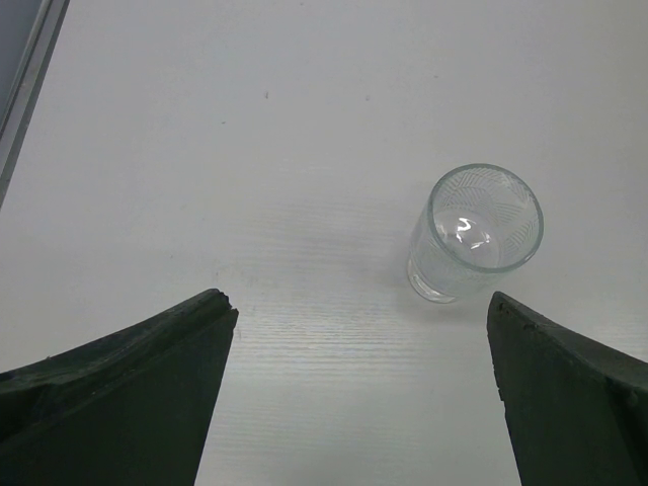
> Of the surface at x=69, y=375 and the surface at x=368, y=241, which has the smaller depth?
The surface at x=69, y=375 is closer to the camera.
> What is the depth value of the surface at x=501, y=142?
It's 15.2 inches away.
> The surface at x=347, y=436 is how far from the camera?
Estimated at 12.2 inches.
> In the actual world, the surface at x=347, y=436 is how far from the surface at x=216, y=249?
Around 6.9 inches, point to point.
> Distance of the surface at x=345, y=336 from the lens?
Roughly 13.1 inches.
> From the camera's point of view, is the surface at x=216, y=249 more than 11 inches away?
Yes.
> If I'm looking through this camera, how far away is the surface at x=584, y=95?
Roughly 15.8 inches.
